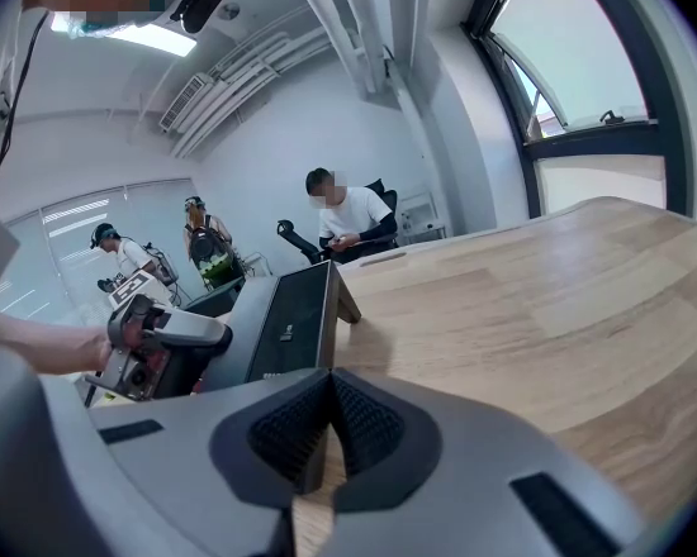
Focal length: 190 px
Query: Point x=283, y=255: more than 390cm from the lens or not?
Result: No
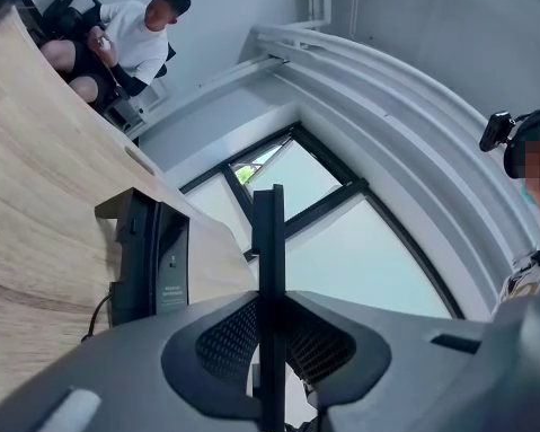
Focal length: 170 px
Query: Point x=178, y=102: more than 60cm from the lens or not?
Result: Yes
